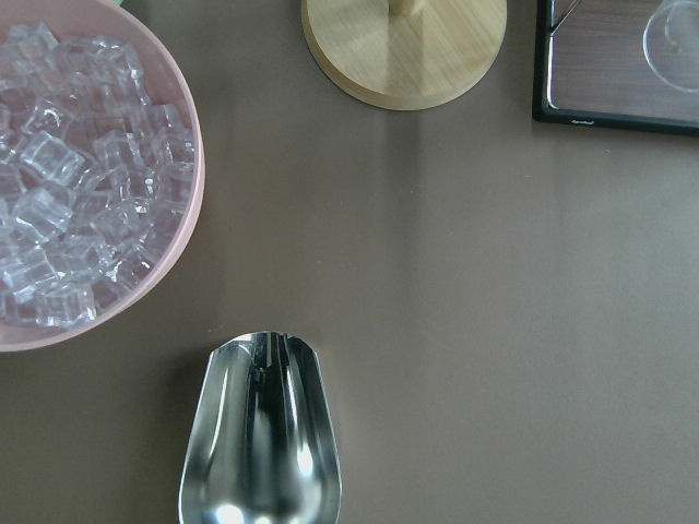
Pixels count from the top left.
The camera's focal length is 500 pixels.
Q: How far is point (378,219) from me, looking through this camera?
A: 362 millimetres
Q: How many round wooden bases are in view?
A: Just one
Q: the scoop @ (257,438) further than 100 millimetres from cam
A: yes
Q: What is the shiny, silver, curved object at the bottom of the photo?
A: It looks like a metal scoop.
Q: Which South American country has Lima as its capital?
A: Lima is the capital of Peru.
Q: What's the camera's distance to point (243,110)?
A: 367 millimetres
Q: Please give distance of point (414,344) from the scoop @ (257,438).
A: 122 millimetres
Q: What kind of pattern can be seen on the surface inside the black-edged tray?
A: It has a dark brown wood-grain pattern.
